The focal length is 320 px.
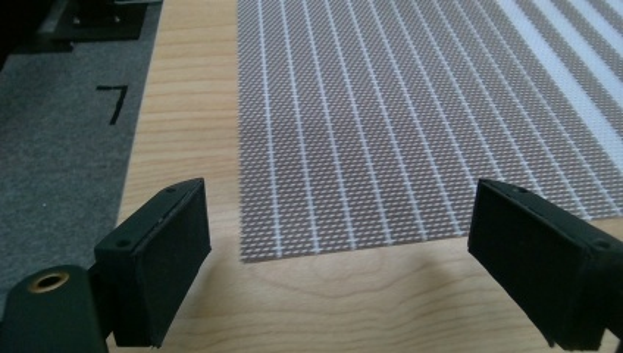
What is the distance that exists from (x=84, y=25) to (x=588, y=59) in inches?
60.59

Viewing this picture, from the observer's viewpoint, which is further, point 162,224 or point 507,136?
point 507,136

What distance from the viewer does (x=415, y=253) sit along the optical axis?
0.364 ft

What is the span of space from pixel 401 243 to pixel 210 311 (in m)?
0.068

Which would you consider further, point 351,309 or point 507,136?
point 507,136

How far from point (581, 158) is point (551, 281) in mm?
95

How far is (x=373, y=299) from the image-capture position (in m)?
0.103

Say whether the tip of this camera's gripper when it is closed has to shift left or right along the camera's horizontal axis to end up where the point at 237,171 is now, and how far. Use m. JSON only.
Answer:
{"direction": "left", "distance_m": 0.039}

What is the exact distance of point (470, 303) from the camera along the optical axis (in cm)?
10.3

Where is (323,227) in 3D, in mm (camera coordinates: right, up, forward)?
(4, -18, 115)

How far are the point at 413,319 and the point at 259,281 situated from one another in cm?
5.1

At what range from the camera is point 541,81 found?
0.155m

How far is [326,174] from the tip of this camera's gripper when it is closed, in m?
0.016

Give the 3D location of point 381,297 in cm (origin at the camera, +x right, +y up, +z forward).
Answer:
(2.3, -3.9, 10.3)

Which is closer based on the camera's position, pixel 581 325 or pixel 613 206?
pixel 581 325

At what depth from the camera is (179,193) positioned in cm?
8.3

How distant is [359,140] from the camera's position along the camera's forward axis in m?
0.135

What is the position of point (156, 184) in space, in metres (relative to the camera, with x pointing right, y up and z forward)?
(-0.060, -0.003, 0.123)

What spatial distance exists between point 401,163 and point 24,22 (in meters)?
1.617

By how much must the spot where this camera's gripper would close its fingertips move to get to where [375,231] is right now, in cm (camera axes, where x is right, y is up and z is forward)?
(1.3, -1.2, 0.1)

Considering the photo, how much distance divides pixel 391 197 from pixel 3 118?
4.455 ft

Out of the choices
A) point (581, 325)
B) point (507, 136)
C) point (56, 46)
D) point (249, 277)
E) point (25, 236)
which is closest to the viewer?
point (581, 325)

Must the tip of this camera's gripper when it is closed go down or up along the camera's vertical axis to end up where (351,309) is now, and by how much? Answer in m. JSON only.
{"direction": "down", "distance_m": 0.035}

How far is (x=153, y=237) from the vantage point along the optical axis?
0.065 m

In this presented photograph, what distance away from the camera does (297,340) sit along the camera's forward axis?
3.82 inches

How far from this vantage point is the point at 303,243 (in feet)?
0.367

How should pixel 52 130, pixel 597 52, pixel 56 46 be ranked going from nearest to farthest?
pixel 597 52
pixel 52 130
pixel 56 46
